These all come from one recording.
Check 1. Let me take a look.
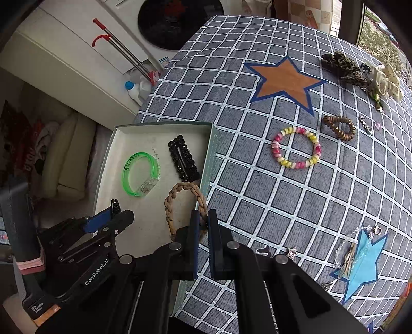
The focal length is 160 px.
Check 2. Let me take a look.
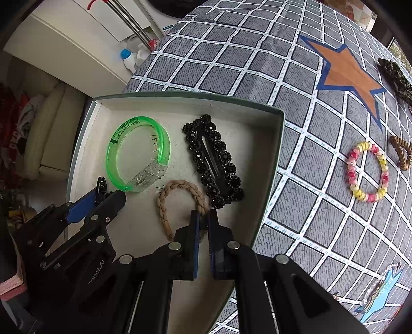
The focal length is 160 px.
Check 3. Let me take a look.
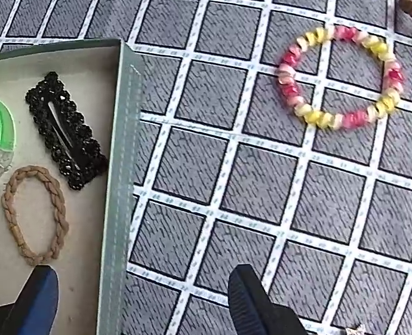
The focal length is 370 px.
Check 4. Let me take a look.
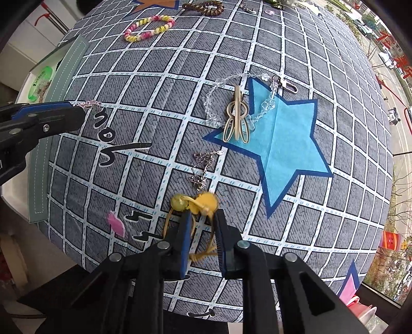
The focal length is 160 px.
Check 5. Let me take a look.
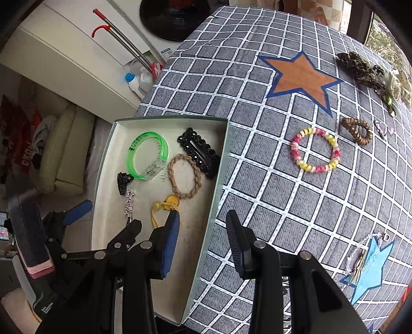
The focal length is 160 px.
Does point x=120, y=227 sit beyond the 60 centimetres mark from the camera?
no

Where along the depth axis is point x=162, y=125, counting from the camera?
23.3 centimetres

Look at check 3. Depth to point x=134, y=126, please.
20.2 centimetres

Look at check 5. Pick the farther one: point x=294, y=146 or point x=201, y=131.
point x=201, y=131

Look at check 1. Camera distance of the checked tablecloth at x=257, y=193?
20.0 centimetres

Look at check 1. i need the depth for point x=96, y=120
89.4 centimetres

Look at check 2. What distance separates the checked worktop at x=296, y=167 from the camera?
11.9 centimetres

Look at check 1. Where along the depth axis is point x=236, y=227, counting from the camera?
20.0 centimetres

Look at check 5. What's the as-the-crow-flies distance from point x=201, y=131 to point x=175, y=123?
4.1 centimetres

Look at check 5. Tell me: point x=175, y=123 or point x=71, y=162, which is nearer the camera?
point x=175, y=123

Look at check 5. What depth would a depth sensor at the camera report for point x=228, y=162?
20.3 centimetres

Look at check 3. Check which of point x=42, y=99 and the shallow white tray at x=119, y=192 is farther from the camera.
point x=42, y=99

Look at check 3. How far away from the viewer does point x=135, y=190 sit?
20.8 centimetres

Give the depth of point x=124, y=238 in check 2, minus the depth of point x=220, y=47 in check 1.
-12.5 centimetres

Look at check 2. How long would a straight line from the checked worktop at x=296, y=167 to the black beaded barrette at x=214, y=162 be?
7.2 centimetres

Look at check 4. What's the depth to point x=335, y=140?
11.2 centimetres

